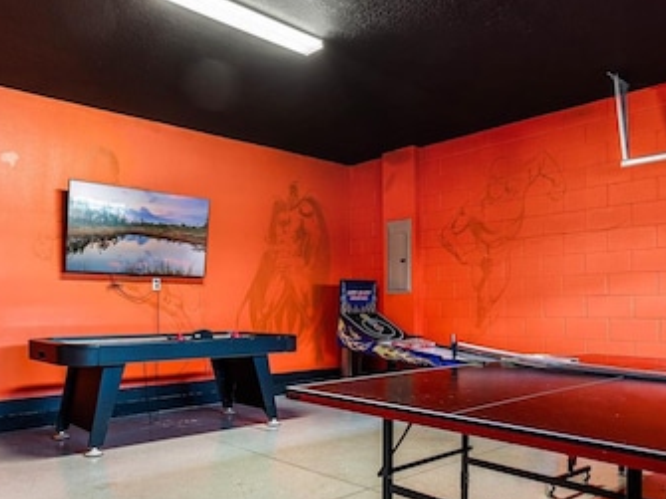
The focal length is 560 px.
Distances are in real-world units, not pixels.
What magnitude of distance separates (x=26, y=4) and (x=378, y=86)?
8.80 ft

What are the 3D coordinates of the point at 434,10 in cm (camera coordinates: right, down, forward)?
(63, -149, 378)

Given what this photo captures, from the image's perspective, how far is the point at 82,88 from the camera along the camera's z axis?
4907 mm

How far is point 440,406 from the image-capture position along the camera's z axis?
5.75 feet

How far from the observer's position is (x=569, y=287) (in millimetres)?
5350

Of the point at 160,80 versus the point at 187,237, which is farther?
the point at 187,237

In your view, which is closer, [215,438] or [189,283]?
[215,438]

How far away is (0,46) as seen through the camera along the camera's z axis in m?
4.11

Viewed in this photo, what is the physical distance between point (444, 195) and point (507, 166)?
791mm

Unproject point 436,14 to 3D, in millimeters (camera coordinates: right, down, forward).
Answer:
(653, -1485, 3835)

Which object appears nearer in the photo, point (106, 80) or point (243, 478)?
point (243, 478)

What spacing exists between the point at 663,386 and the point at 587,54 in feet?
9.64

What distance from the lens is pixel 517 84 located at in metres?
4.97

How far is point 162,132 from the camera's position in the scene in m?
5.83

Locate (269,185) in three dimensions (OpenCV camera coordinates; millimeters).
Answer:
(-768, -720, 6701)

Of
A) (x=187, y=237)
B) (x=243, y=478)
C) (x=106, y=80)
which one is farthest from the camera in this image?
(x=187, y=237)

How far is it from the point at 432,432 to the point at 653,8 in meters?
3.37

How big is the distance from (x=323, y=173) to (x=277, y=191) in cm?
80

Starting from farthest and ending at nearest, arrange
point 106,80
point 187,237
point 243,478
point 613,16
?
point 187,237 → point 106,80 → point 613,16 → point 243,478

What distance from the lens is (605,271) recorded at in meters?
5.15

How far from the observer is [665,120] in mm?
4947

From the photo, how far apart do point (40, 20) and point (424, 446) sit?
4.00 meters

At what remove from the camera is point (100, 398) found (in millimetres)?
3903
